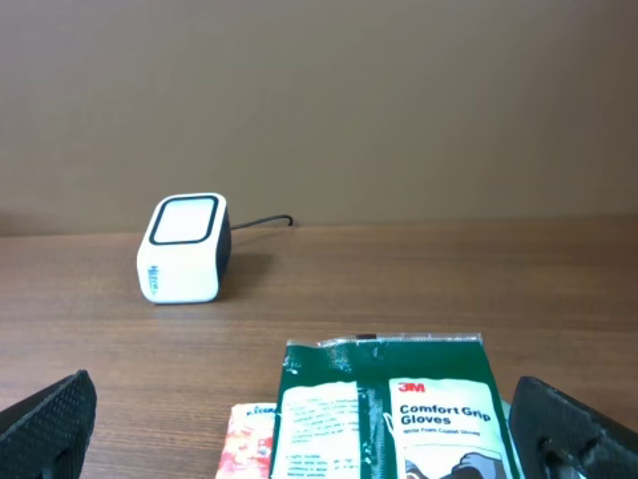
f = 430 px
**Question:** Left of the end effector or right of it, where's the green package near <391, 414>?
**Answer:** right

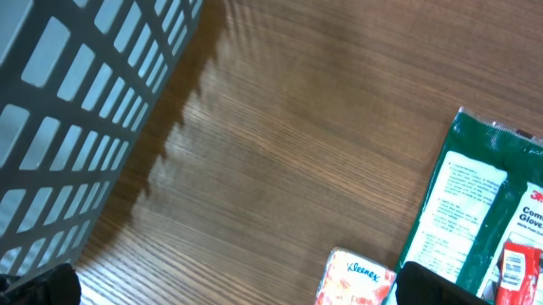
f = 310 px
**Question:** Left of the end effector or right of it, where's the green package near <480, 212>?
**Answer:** right

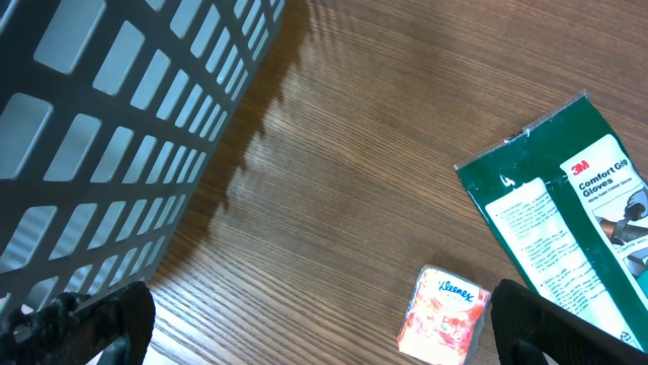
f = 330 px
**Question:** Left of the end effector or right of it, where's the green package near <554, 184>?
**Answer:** right

